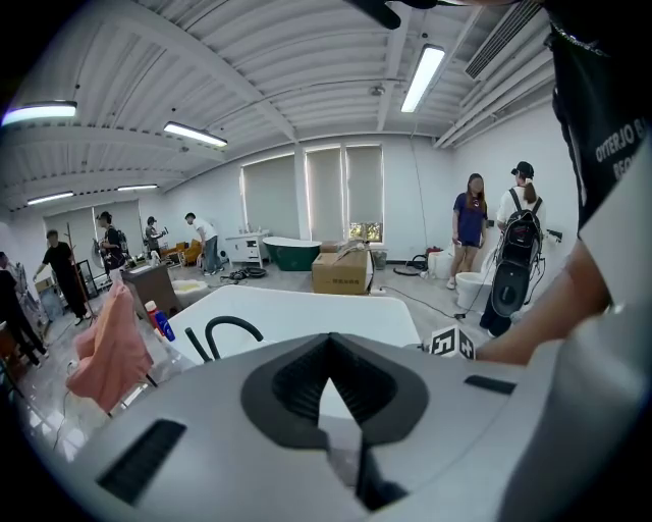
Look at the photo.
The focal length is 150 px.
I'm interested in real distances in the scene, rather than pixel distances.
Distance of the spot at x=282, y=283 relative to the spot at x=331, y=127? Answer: 310 centimeters
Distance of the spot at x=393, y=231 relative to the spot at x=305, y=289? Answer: 217 centimeters
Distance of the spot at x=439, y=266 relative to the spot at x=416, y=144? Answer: 249 centimeters
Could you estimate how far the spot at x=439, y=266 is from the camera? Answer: 228 centimeters
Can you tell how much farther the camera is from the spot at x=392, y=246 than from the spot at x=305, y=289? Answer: 82 centimeters
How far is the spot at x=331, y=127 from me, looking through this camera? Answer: 243 centimeters
